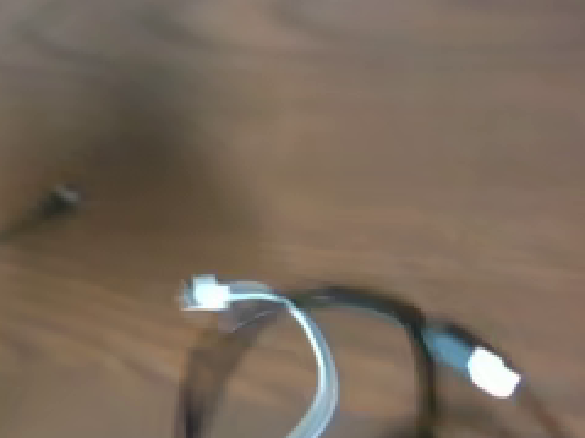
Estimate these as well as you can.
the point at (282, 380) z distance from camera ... 43 centimeters
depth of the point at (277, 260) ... 46 centimeters
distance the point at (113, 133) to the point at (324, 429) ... 24 centimeters
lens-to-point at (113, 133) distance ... 53 centimeters
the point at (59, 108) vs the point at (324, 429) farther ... the point at (59, 108)
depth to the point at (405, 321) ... 43 centimeters
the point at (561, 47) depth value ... 46 centimeters
